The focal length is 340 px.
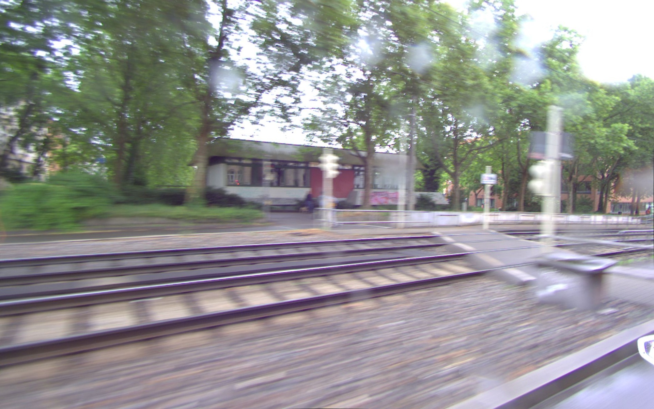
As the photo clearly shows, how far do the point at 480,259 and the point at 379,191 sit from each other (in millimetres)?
23401

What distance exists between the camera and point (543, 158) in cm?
638

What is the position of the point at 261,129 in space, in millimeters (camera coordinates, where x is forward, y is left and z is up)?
(21980, 4440, 4915)

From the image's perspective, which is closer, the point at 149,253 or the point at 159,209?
the point at 149,253

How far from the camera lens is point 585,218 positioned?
2800 cm

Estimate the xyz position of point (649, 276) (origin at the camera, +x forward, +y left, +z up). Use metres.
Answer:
(6.47, -6.17, -1.29)

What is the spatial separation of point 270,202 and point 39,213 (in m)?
14.2

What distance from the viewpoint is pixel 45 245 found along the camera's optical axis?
683 centimetres

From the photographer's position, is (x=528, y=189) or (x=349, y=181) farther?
(x=528, y=189)

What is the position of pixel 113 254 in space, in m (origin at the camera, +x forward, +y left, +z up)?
(7.07, 4.55, -0.96)

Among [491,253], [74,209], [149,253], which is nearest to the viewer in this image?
[149,253]

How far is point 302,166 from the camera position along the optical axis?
29947mm

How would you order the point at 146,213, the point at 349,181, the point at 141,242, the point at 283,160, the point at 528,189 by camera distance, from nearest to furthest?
the point at 141,242, the point at 146,213, the point at 283,160, the point at 349,181, the point at 528,189

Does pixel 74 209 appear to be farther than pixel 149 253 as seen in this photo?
Yes

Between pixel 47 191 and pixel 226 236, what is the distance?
26.1 ft

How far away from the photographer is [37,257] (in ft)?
21.0

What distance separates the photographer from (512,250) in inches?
364

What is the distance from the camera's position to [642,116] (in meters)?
31.9

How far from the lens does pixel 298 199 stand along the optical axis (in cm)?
2577

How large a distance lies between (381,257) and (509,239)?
20.9 feet

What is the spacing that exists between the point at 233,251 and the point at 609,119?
39703mm

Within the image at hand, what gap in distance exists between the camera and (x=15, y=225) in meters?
11.1

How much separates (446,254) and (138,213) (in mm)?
11893
